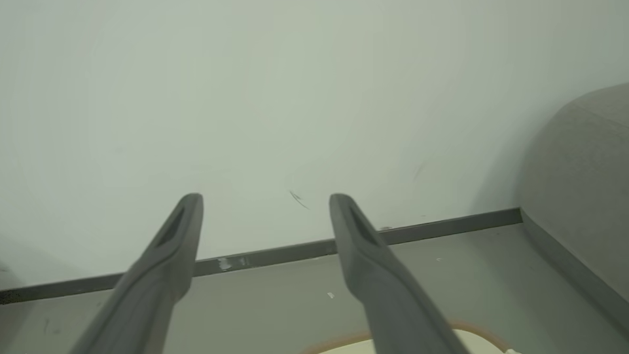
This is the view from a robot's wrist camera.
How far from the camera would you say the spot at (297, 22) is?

Looks like 49.0 centimeters.

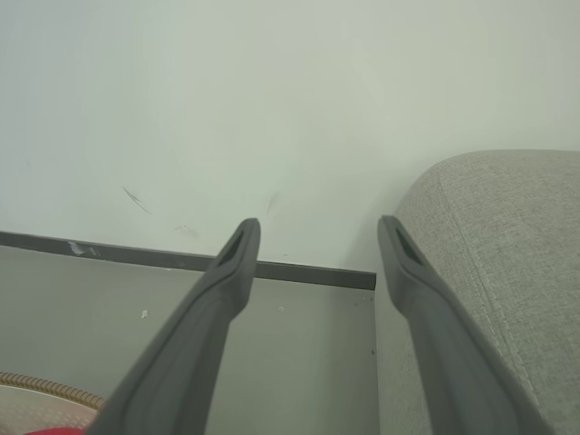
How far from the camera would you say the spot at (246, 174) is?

Looks like 46.2 centimeters.

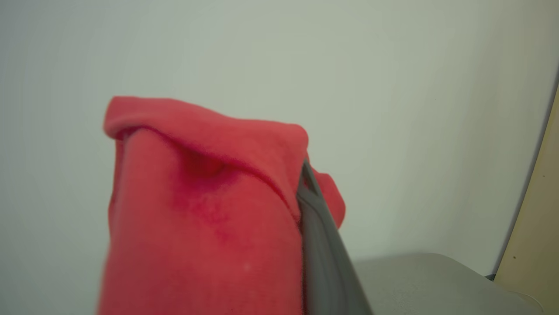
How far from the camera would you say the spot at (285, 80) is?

Looks like 49.4 centimeters.

